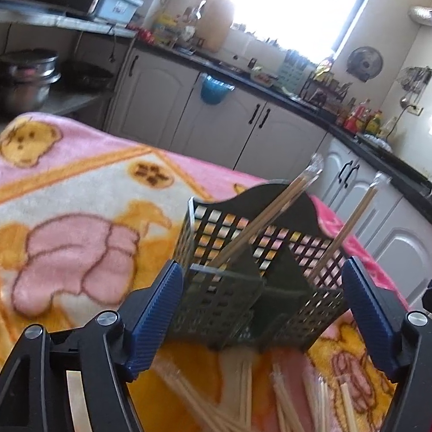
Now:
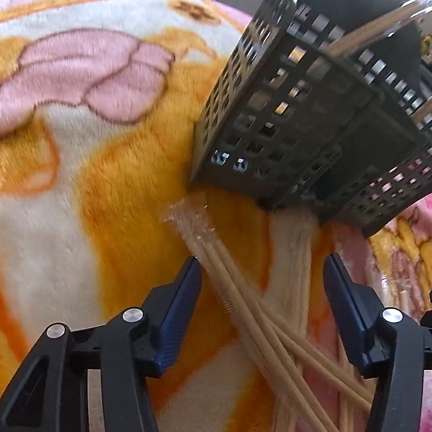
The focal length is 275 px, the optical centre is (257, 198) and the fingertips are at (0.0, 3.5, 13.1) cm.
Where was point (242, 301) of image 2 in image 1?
[201, 410]
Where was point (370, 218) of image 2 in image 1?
[301, 339]
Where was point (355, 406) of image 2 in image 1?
out of view
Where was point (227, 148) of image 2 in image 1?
[182, 313]
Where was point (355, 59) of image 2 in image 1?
[261, 236]
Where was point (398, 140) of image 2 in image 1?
[292, 297]
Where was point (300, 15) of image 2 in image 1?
[213, 218]
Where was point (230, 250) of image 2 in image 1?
[192, 381]
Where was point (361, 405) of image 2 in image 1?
out of view
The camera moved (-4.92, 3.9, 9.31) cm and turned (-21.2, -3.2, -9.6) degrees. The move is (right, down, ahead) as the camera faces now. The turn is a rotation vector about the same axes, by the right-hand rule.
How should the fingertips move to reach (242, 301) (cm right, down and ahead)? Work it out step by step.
In image 1: (201, 410)
Lens distortion: too large to triangulate
Estimated depth ≈ 13.2 cm
Right of the camera ≈ -0.8 cm
Down from the camera ≈ 5.2 cm
Offset = (right, down, depth) - fingertips = (-0.8, 5.2, 13.2) - (0.0, 3.5, 13.1) = (-0.8, 1.7, 0.1) cm
Is that point where the fingertips would close? maybe
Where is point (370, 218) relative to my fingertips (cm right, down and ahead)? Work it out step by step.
In image 1: (301, 339)
Lens distortion: too large to triangulate
Estimated depth ≈ 22.0 cm
Right of the camera ≈ 9.6 cm
Down from the camera ≈ 1.7 cm
Offset = (right, down, depth) - fingertips = (9.6, 1.7, 22.0) - (0.0, 3.5, 13.1) = (9.6, -1.8, 8.9) cm
Is that point where the fingertips would close? no
